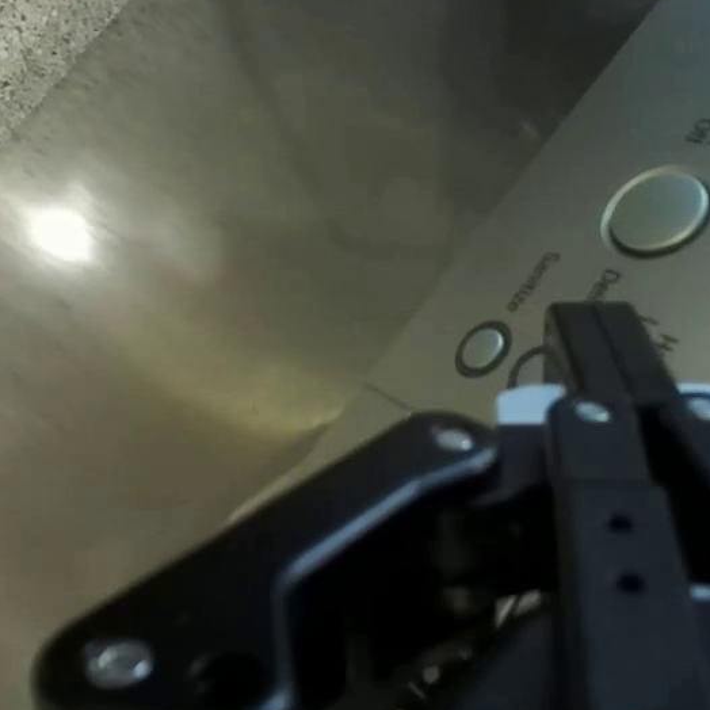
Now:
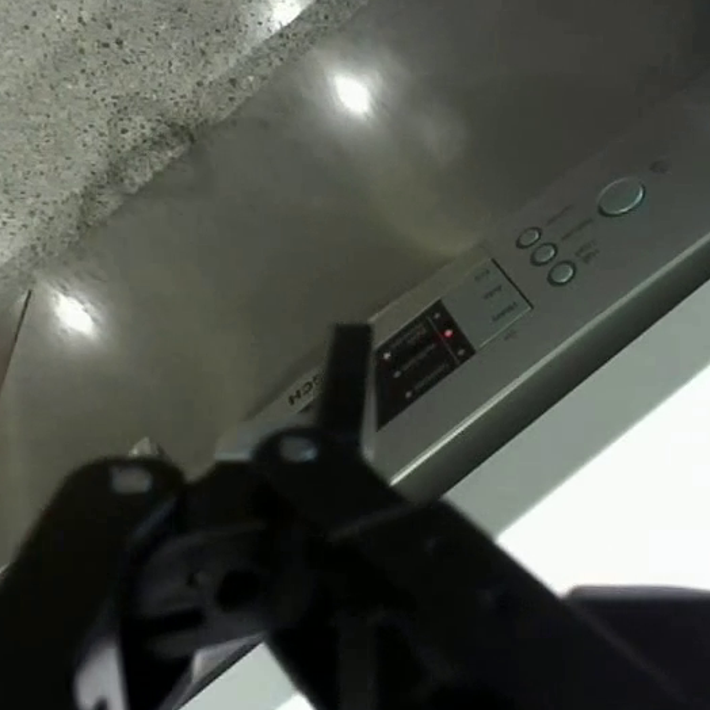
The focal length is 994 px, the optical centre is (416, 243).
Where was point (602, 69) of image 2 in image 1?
[448, 43]
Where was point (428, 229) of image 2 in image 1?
[232, 378]
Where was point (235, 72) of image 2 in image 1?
out of view
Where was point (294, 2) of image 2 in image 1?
out of view
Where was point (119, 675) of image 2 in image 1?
on the gripper
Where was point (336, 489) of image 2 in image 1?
on the gripper
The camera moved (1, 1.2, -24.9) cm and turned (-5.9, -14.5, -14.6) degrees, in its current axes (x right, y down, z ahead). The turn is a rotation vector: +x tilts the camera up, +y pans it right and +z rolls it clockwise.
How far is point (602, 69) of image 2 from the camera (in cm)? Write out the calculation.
In image 1: (448, 43)
Lens distortion: small
Without the rotation = (448, 43) rotated by (5.9, 14.5, 14.6) degrees = (778, -29)
Shift in x = 778 - 602 = 176 px
Pixels from centre = 778 - 416 = 362 px
Depth = (focal length · move right - pixels from centre · move ahead) / shift = (994 · 1 - 362 · (-24.9)) / 176 = (994 - (-9013.8)) / 176 = 10007.8 / 176 = 56.9 cm
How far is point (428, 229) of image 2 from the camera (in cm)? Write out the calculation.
In image 1: (232, 378)
Lens distortion: small
Without the rotation = (232, 378) rotated by (5.9, 14.5, 14.6) degrees = (469, 256)
Shift in x = 469 - 428 = 41 px
Pixels from centre = 469 - 416 = 53 px
Depth = (focal length · move right - pixels from centre · move ahead) / shift = (994 · 1 - 53 · (-24.9)) / 41 = (994 - (-1319.7)) / 41 = 2313.7 / 41 = 56.4 cm
